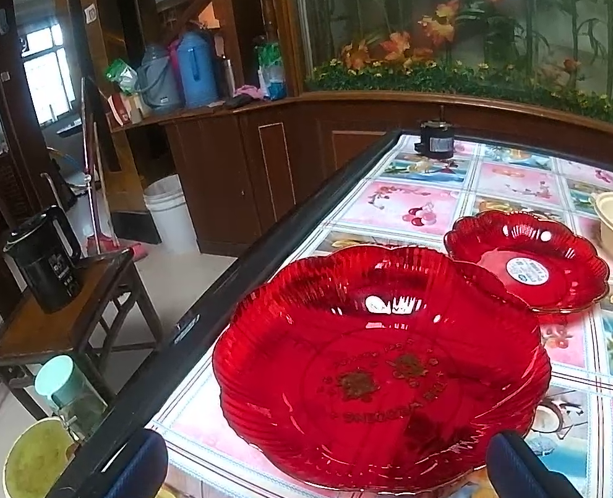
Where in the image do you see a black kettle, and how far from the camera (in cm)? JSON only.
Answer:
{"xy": [47, 267], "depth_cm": 81.8}

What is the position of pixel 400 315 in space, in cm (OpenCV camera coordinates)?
(7.4, 5.1, 29.0)

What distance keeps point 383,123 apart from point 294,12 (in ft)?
1.901

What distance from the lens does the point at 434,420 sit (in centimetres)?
20.7

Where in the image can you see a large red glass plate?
(381, 372)

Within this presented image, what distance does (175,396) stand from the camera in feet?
0.817

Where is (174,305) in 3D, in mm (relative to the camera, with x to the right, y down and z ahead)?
(-580, 231, 1592)

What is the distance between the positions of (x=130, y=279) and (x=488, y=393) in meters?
1.065

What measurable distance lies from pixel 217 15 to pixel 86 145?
984 mm

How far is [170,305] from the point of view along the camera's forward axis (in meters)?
1.596

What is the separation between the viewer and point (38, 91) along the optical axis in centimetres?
352.5

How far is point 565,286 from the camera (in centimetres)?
29.5

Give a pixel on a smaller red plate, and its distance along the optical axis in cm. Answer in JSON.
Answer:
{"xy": [526, 270], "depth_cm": 32.2}

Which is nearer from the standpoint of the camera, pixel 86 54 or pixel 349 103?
pixel 349 103

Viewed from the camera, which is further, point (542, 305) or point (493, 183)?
point (493, 183)

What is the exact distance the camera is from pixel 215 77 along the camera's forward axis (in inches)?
60.87

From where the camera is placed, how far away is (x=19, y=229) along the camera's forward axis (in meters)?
0.796

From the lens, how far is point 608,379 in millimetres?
204

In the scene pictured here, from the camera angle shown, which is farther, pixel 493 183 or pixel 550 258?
pixel 493 183

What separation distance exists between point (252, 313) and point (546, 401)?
0.716 ft
